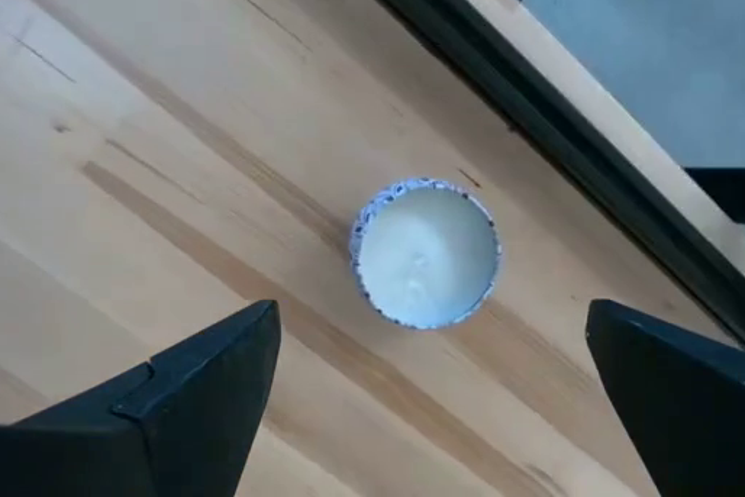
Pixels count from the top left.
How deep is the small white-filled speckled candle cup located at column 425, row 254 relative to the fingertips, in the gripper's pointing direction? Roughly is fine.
3 in.
